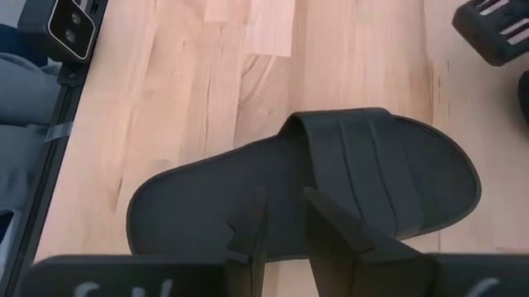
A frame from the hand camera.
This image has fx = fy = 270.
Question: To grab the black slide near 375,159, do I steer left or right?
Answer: Right.

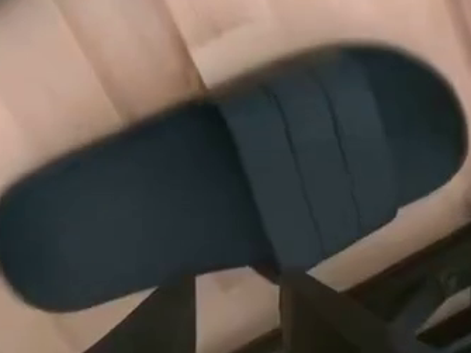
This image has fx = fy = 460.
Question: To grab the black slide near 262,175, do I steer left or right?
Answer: Right.

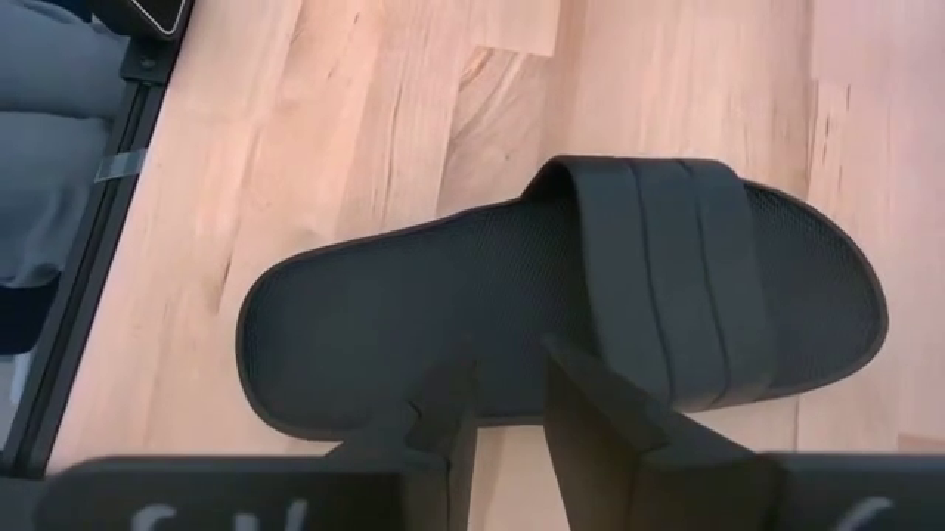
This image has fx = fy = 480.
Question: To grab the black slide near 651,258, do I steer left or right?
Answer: Right.

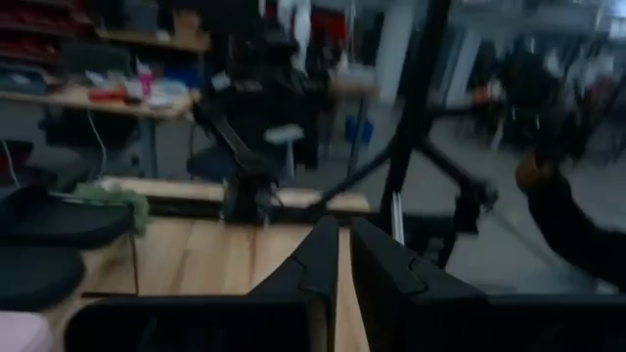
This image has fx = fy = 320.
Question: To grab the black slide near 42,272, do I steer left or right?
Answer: Left.

